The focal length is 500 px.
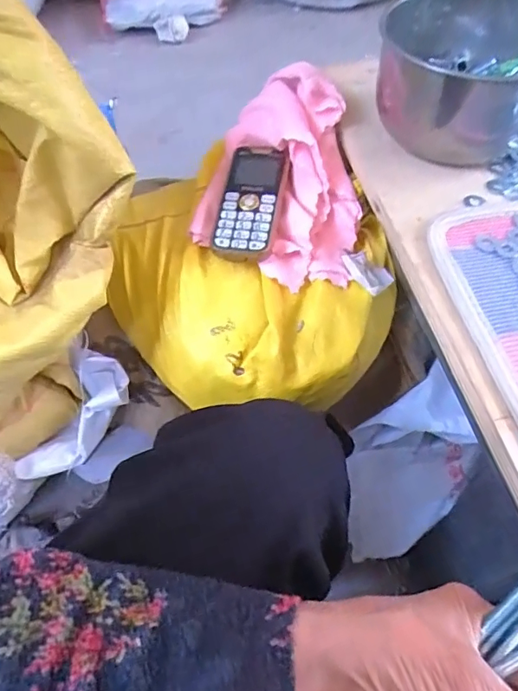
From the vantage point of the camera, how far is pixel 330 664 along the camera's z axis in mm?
232

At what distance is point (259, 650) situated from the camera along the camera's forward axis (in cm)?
23.8

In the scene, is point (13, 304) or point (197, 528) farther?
point (13, 304)

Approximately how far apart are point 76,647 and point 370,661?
0.468 feet

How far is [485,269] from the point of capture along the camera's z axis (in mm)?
386

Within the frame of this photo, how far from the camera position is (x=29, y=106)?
35.9 cm

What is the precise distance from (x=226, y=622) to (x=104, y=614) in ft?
0.209

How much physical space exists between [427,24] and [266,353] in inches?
14.80

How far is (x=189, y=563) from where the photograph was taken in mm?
299

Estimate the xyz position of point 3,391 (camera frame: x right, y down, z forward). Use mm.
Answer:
(-223, 40, 439)

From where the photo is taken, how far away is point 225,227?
479 millimetres

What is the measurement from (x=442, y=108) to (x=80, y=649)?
1.587 feet

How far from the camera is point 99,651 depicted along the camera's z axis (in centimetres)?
24.8

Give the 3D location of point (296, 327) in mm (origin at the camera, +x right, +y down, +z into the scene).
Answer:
(35, -16, 466)

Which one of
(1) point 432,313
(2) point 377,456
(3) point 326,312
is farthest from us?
(2) point 377,456

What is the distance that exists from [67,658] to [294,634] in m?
0.113

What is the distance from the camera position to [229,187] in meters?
0.504

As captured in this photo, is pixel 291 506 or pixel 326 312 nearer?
pixel 291 506

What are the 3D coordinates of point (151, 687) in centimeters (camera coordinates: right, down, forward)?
(-5.2, 16.7, 24.4)

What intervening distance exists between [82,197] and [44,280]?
0.080 metres

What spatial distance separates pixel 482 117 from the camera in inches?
17.37

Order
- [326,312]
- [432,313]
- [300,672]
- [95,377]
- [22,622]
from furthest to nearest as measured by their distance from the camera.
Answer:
[95,377], [326,312], [432,313], [22,622], [300,672]

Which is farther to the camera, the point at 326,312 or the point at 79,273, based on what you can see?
the point at 326,312
